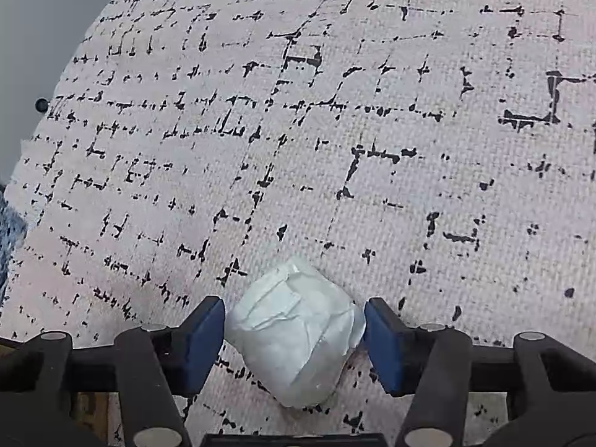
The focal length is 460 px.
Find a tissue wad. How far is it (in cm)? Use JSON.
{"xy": [296, 337], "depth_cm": 13.0}
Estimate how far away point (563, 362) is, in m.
0.076
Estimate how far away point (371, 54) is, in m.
0.213
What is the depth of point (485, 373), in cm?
8.4
